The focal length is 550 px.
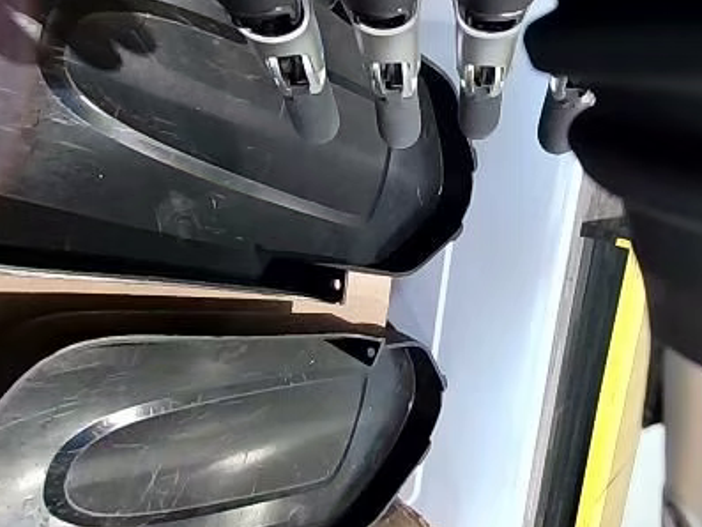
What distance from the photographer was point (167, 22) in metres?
0.28

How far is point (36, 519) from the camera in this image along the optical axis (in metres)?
0.27

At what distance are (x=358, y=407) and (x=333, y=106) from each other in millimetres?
309

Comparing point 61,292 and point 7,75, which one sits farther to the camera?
point 61,292

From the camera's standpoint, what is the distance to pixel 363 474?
1.479 ft

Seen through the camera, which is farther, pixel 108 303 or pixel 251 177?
pixel 251 177

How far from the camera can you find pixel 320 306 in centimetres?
35.7

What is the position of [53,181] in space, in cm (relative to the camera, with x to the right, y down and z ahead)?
(-12.1, -3.4, 25.0)

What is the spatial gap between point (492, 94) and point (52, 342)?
0.596 ft

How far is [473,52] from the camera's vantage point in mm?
146

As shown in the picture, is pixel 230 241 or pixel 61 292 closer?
pixel 61 292

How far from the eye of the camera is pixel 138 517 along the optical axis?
312 mm

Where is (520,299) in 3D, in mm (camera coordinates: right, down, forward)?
(130, 28, 412)

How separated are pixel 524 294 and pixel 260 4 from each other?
1.123 ft

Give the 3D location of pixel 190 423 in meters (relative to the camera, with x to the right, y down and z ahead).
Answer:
(-0.087, 0.088, 0.324)

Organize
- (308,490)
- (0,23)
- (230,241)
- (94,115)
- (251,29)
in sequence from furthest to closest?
(308,490) > (230,241) > (94,115) > (0,23) > (251,29)

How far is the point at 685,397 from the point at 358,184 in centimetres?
33.1

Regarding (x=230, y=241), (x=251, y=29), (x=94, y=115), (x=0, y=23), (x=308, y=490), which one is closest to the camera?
(x=251, y=29)

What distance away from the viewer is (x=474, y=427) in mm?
461

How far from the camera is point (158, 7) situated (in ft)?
0.89

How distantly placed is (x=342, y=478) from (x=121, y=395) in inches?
8.00

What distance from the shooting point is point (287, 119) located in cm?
33.3

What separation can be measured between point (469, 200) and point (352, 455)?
21.8 cm
